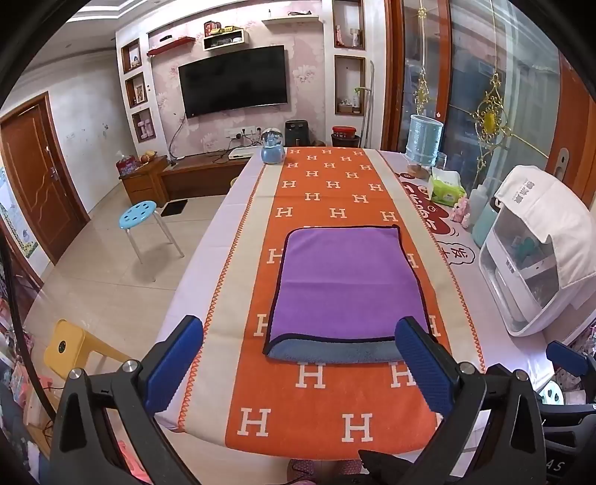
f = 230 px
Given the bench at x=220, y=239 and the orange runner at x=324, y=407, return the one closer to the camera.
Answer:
orange runner
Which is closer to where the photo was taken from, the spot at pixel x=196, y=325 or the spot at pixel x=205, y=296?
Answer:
spot at pixel x=196, y=325
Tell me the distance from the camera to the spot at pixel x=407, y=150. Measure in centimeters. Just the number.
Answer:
79
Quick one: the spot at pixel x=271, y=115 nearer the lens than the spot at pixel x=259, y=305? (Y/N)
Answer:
N.
